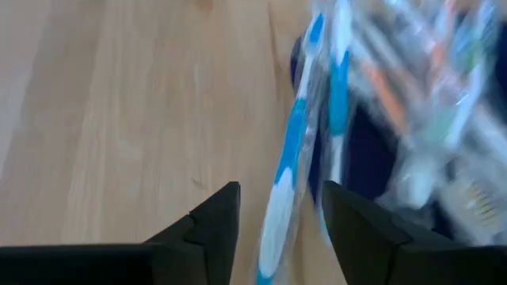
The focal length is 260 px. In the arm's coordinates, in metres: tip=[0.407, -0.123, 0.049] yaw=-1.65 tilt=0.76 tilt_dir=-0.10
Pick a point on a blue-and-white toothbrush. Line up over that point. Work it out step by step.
Blue-and-white toothbrush: at (279, 212)
Where the gripper would land: (271, 207)
Offset right in the image ≈ 0.004 m
Offset up in the image ≈ -0.003 m
Image right, in the arm's axes = (cos(yaw), sin(yaw)) = (cos(-1.65), sin(-1.65)) = (-0.079, -0.997)
Image up, in the arm's axes = (-sin(yaw), cos(yaw)) = (0.997, -0.079)
Move = offset right × image right + offset up × image up = 0.004 × (-0.079, -0.997) + (-0.003) × (0.997, -0.079) = (-0.003, -0.004) m
Target = tip + move = (0.407, -0.123) + (-0.003, -0.004) = (0.404, -0.127) m
Distance to move = √((-0.003)² + (-0.004)²) = 0.005 m
Lined up already (within 0.02 m)? 0.005 < 0.02, so yes
